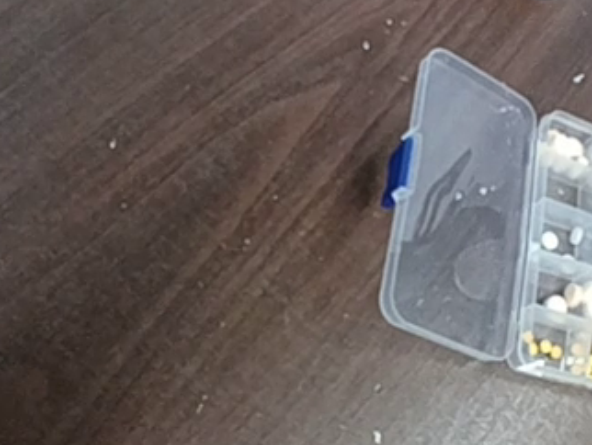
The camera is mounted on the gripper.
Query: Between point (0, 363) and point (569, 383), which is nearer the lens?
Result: Of point (569, 383) and point (0, 363), the camera is closer to point (0, 363).
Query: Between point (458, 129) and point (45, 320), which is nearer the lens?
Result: Of point (45, 320) and point (458, 129), the camera is closer to point (45, 320).
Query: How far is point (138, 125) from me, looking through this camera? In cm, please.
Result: Point (138, 125) is at a depth of 26.0 cm.
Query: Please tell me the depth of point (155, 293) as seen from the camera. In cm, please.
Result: Point (155, 293) sits 23.6 cm from the camera.
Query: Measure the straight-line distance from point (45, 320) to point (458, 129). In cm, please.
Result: Taking depth into account, point (45, 320) and point (458, 129) are 19.3 cm apart.
